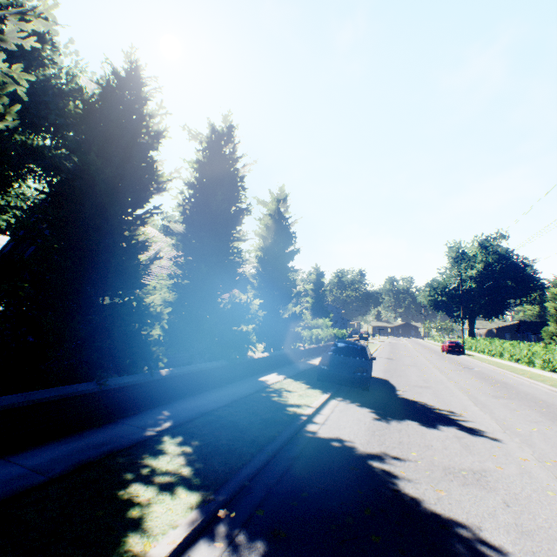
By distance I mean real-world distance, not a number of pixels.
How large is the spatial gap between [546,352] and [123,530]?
27.2 m

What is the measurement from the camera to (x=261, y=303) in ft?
51.8

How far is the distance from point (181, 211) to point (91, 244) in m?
4.24

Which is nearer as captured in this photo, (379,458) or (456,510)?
(456,510)

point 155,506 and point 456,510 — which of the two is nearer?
point 155,506

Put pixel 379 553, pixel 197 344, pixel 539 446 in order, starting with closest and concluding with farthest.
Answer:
pixel 379 553 < pixel 539 446 < pixel 197 344

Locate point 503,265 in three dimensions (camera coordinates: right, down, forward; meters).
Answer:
(45.87, -2.75, 56.78)

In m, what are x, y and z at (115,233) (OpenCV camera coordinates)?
(-3.90, -1.07, 6.65)

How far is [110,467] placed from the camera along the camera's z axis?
3867mm

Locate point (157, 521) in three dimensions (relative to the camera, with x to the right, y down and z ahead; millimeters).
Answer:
(-1270, 2545, 2914)

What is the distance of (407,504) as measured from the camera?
12.0 ft

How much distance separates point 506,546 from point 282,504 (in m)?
2.49

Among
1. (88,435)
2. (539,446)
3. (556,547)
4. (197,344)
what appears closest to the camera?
(556,547)

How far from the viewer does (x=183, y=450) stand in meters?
4.52

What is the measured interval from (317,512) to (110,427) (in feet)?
13.3

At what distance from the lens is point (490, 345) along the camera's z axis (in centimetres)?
3089

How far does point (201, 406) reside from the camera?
22.6 ft

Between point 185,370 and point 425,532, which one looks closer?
point 425,532

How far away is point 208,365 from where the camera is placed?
28.7ft

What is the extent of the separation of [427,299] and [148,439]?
2785 inches

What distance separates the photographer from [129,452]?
431 centimetres

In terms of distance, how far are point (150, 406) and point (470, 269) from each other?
65.6 metres

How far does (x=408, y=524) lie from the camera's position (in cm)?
329
